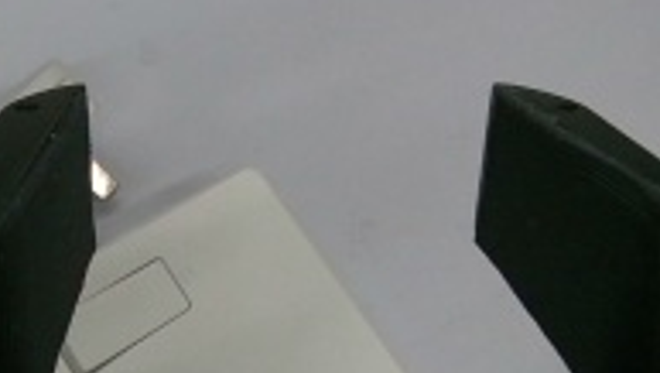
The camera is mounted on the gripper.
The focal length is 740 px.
Input: Is pixel column 579, row 83 more distant from the camera than 10 cm?
Output: Yes.
Input: How distant is pixel column 579, row 83 from pixel column 213, row 80? Reply in plain English.
Output: I get 12.5 cm.
Input: What is the distance between the camera and pixel column 213, row 80? Reply in plain English.
Output: Looks like 21.7 cm.
